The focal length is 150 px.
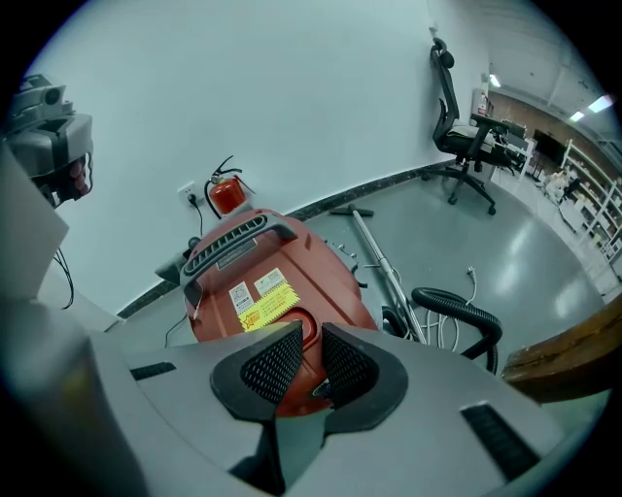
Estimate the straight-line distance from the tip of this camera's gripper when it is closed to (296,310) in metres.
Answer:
0.02

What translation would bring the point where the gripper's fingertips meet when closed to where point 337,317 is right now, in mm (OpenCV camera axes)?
(31, 10, 21)

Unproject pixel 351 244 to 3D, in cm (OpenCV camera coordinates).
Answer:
(20.8, -2.8, 74.3)

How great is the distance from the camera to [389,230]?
753 mm

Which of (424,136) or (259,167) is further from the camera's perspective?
(424,136)

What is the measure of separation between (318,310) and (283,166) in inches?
27.71

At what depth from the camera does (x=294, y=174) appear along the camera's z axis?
2.285 ft

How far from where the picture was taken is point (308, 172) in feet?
2.35

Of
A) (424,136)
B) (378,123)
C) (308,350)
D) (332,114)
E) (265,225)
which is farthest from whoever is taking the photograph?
(424,136)

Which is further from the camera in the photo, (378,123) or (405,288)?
(378,123)

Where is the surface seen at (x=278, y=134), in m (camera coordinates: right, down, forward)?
(-0.143, -0.505, 0.537)

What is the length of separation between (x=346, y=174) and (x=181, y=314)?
1257mm

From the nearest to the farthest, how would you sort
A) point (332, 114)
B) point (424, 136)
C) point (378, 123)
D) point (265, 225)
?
point (265, 225) → point (332, 114) → point (378, 123) → point (424, 136)

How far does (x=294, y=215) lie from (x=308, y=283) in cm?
75.3

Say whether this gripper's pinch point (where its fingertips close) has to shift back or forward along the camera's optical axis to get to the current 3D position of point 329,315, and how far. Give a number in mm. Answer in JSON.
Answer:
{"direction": "forward", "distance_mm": 20}

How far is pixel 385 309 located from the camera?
47.0cm

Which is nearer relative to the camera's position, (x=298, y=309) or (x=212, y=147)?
(x=298, y=309)

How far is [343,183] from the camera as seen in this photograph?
858mm

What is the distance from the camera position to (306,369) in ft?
0.35

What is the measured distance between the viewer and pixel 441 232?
678 millimetres

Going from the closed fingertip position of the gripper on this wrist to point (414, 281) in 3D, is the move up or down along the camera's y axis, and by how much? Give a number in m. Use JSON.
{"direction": "down", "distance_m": 0.082}

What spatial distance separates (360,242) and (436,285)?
16.38 inches

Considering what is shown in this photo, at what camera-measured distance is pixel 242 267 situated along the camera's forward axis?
0.16 metres

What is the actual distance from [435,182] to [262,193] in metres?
1.48

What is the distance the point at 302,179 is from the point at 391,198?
64.5 cm

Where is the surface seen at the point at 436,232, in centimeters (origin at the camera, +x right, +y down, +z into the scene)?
(71.7, -9.8, 68.4)

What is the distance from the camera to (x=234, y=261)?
0.17 meters
